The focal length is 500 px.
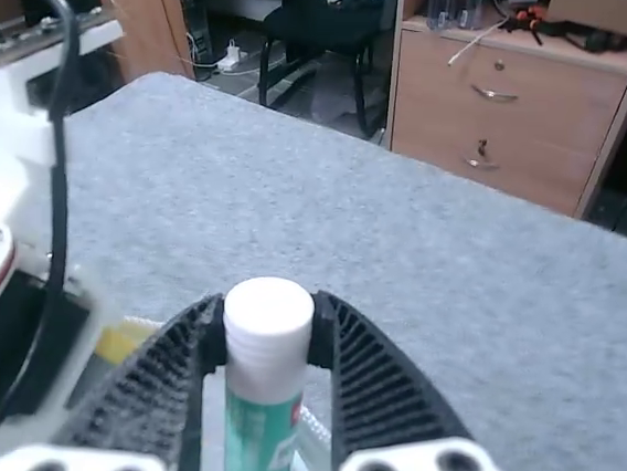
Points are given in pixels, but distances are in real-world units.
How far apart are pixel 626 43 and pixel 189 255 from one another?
1.233 meters

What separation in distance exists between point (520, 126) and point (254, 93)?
4.314 feet

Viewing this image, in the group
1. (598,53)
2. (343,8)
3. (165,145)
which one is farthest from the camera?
(343,8)

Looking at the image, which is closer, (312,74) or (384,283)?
(384,283)

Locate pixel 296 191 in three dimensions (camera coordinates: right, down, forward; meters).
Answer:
(-0.021, -0.053, 0.601)

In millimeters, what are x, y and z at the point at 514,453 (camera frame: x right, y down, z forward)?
(151, 163, 378)

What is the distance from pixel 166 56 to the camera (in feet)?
7.195

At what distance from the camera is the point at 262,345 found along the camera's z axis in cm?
11.7

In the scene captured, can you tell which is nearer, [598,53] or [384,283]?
[384,283]

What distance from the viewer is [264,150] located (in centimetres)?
66.1

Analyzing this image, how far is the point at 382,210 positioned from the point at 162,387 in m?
0.492

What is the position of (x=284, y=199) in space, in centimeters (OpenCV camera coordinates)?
(-3.5, -4.3, 59.2)

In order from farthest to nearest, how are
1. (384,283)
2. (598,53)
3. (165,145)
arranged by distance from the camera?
1. (598,53)
2. (165,145)
3. (384,283)

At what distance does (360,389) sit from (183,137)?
64.4 centimetres

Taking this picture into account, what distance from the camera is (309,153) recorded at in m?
0.654

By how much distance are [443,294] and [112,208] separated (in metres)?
0.390

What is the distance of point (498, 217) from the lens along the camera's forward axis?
1.823ft

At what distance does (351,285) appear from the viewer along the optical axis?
19.43 inches

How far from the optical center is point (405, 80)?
1.451m

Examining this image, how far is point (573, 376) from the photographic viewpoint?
41.4 centimetres

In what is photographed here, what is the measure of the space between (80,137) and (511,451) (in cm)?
64.6

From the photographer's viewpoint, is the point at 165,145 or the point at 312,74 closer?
the point at 165,145

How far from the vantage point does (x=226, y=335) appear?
0.398 ft
